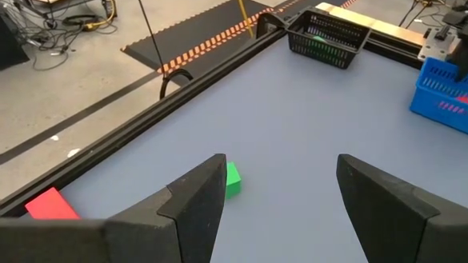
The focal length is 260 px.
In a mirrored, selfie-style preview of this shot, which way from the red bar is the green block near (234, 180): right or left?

left

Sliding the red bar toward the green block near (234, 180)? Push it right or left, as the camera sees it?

right

